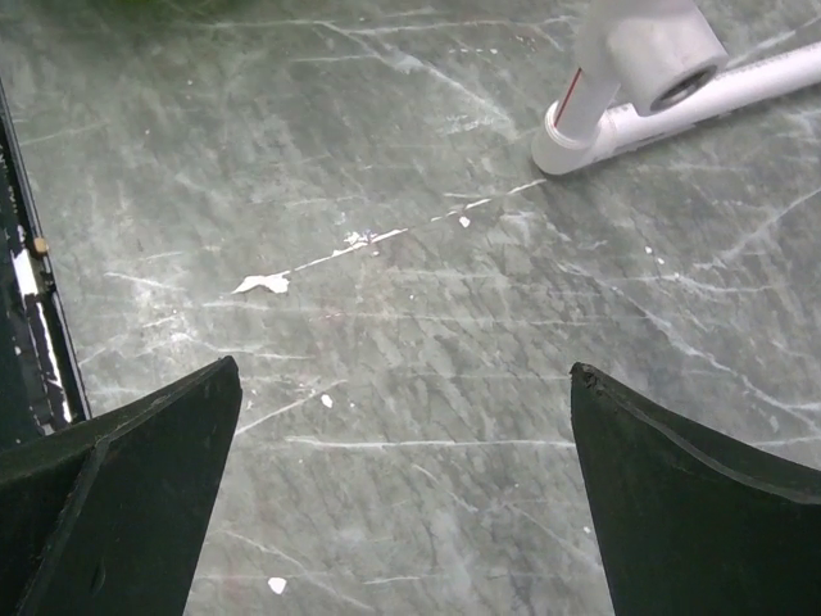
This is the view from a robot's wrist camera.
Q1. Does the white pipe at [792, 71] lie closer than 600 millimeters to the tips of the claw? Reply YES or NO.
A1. YES

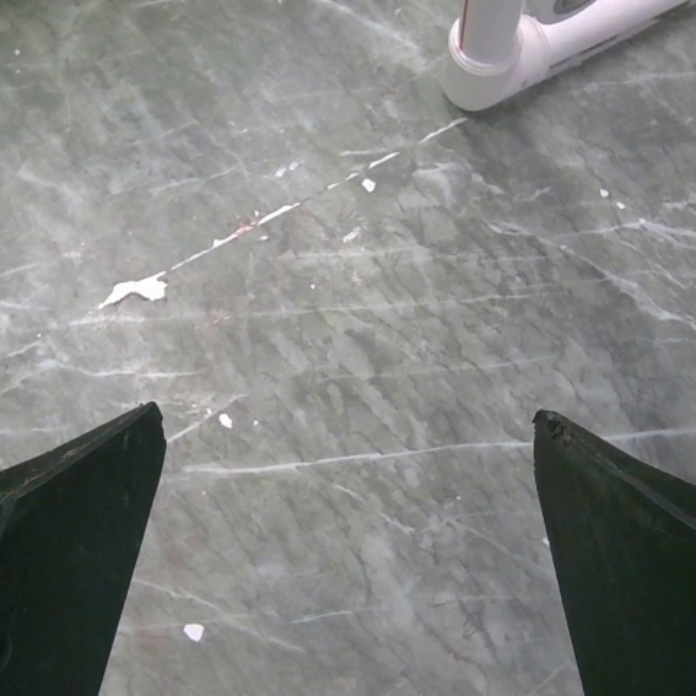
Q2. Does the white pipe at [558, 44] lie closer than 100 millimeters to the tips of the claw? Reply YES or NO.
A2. NO

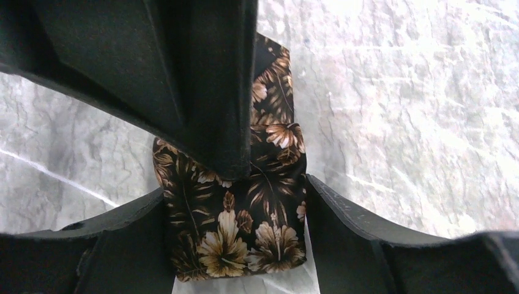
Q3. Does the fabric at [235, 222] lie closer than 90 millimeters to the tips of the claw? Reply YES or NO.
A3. YES

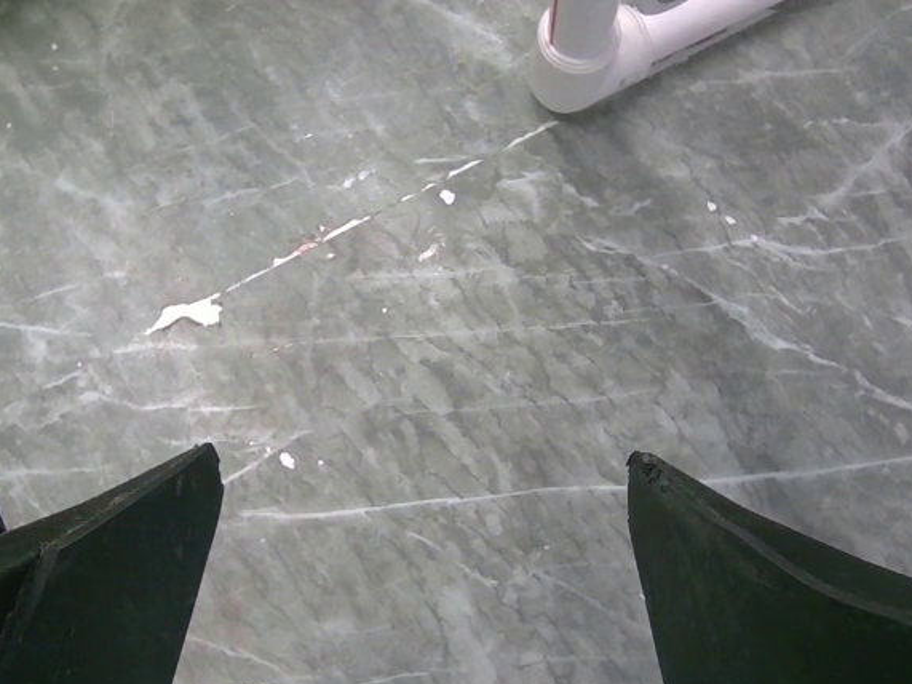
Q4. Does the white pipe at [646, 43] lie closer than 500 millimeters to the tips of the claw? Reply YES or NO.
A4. YES

